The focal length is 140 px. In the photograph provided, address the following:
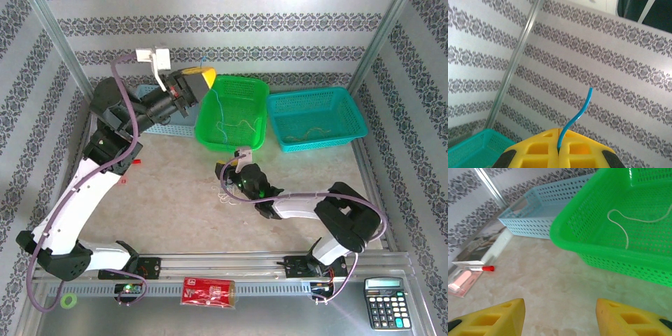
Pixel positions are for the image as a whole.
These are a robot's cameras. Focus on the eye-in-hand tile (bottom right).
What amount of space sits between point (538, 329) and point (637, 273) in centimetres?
18.0

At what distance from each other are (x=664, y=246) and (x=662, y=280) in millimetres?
89

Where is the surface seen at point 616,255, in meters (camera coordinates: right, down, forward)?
(0.062, 0.003, 0.150)

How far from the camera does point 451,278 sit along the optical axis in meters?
0.415

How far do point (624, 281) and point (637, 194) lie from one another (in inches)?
10.60

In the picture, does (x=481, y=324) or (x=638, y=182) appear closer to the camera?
(x=481, y=324)

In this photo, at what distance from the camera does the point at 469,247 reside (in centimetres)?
50.0

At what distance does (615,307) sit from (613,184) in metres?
0.380

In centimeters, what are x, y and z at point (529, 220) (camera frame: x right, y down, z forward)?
(-8.2, -8.7, 36.4)

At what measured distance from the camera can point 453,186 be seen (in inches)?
21.90

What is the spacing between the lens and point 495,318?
7.1 cm

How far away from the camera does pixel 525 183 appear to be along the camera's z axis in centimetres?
59.4

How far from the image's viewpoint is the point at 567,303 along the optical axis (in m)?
0.239

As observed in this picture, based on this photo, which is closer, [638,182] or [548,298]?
[548,298]

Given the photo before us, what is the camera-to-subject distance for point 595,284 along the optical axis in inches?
9.59

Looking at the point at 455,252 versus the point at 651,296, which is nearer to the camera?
the point at 651,296

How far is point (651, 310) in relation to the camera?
0.603 feet
